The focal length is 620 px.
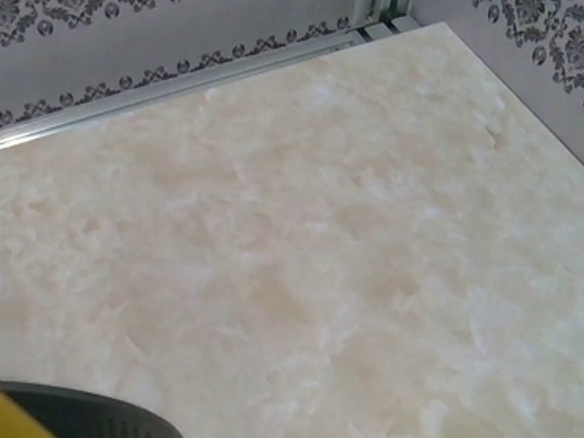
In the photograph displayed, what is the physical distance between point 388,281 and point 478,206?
0.327 feet

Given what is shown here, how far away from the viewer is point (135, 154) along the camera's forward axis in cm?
49.5

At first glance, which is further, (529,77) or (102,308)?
(529,77)

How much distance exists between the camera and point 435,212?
47.5cm

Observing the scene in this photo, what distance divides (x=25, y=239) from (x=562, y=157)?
41.8 centimetres

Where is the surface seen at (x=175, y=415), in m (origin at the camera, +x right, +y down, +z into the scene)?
(-0.071, 0.120, 0.363)

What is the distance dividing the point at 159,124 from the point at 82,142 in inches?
2.57

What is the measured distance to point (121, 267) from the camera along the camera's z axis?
427mm

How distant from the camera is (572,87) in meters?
0.504

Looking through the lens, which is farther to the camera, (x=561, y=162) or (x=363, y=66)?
(x=363, y=66)

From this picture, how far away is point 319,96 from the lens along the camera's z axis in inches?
21.54

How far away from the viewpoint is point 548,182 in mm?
500

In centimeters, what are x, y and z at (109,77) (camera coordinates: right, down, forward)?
(-17.6, -13.6, 59.1)

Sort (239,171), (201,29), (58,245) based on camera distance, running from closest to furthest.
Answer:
(58,245) → (239,171) → (201,29)

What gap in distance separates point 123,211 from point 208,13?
0.235m

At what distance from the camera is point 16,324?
393 millimetres

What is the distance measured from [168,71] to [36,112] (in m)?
0.135

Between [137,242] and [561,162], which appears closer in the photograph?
[137,242]

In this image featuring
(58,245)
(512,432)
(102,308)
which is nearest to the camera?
(512,432)

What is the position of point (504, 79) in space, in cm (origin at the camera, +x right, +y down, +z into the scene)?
(17.9, -11.8, 56.6)

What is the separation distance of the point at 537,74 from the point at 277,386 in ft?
1.100

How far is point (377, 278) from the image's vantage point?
43.6 centimetres

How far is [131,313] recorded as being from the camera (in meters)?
0.405
